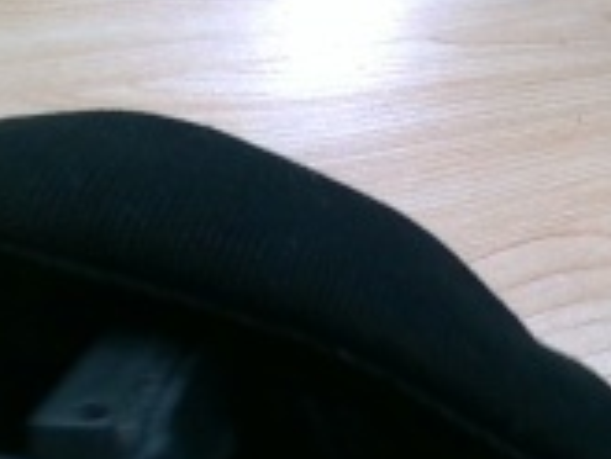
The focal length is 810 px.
- Estimate the distance between the camera and the point at (249, 305). No need to be exact. Don't use digits.
- seventy-six millimetres
- Is the point at (572, 275) nearer to the point the photo was taken from than the point at (527, 442)? Return a boolean.
- false
- Give me the depth of the point at (294, 309). No need to be exact. Don't use digits.
- seventy-five millimetres
